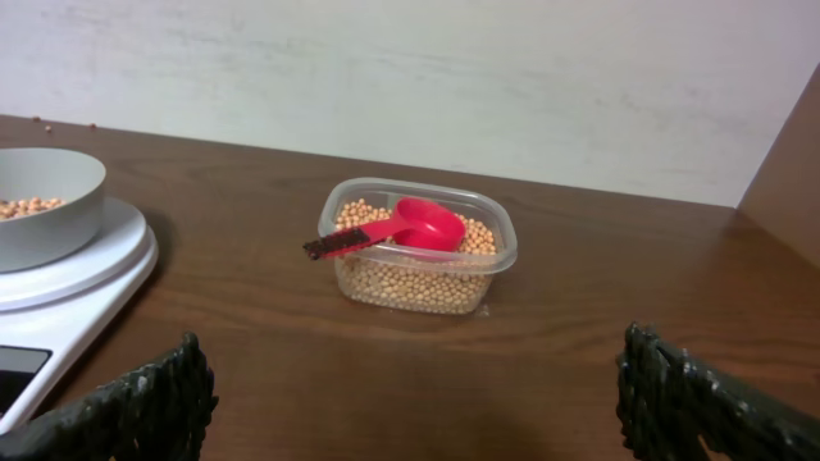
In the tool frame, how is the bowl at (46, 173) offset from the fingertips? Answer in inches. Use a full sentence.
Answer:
It's 11 inches left, 1 inch down and 10 inches forward in the gripper's frame.
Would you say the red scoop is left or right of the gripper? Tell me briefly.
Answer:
From what I can see, right.
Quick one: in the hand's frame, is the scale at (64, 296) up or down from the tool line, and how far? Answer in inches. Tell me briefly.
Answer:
Shift 3 inches down.
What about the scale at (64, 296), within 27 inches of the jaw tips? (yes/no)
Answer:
Yes
